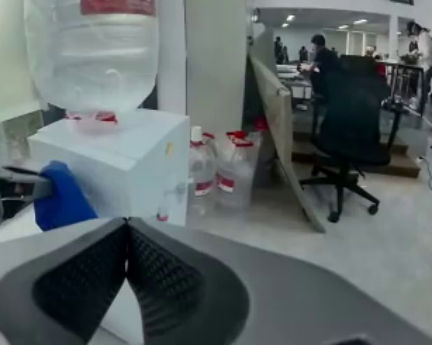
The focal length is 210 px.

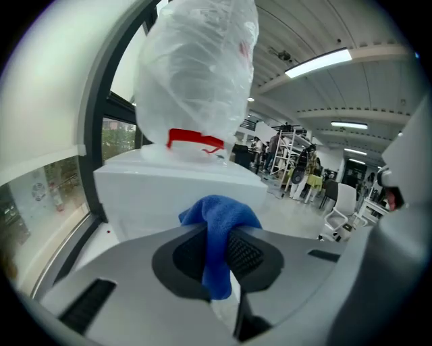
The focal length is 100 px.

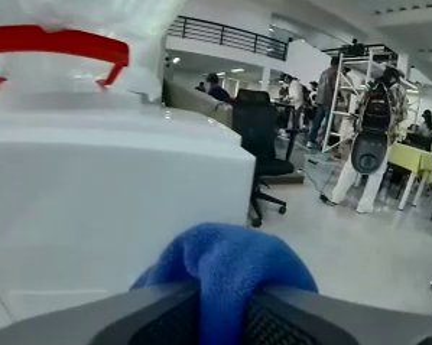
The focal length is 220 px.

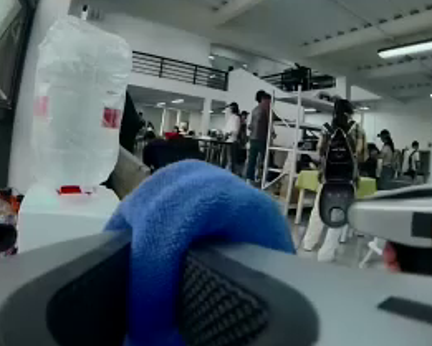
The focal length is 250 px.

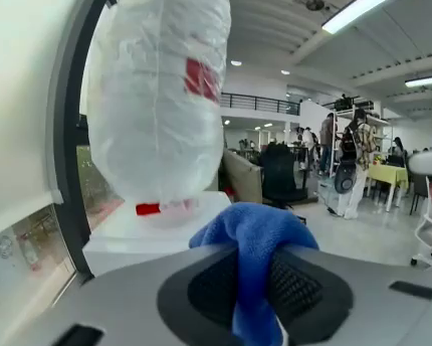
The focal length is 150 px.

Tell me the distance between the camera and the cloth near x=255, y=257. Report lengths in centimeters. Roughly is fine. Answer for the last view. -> About 9cm
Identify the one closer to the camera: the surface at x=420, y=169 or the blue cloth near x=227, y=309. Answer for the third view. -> The blue cloth near x=227, y=309
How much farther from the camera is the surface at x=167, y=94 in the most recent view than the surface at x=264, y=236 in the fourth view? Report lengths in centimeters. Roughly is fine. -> 7cm
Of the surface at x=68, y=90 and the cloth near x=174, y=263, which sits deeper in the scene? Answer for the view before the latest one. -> The surface at x=68, y=90
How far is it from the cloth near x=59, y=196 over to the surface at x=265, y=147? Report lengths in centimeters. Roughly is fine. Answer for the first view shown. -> About 142cm
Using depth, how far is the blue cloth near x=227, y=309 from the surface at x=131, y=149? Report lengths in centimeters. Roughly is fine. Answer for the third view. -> About 8cm
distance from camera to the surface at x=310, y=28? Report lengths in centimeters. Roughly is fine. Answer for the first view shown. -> About 561cm
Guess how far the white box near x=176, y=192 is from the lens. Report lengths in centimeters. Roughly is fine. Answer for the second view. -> About 13cm
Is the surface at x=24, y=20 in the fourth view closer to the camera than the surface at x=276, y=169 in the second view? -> Yes
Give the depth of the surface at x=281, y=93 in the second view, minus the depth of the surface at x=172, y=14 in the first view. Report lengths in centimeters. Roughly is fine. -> 100cm
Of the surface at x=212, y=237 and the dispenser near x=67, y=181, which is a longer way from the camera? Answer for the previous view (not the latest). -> The dispenser near x=67, y=181
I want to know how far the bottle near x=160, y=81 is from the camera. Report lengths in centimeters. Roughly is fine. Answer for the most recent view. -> About 18cm
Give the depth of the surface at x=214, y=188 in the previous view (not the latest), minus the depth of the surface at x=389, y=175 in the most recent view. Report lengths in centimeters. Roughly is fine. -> -141cm
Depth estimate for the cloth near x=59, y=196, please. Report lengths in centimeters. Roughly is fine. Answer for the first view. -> About 26cm
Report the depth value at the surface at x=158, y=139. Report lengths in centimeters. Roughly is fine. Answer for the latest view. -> About 20cm
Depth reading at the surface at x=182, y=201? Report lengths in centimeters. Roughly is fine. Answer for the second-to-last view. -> About 10cm
